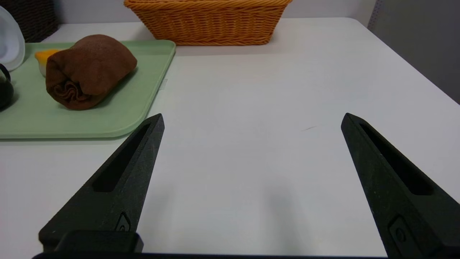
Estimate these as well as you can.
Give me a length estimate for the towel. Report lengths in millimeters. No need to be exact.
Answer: roughly 113 mm
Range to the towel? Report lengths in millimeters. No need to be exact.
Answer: roughly 273 mm
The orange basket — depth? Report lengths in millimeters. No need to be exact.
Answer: roughly 407 mm
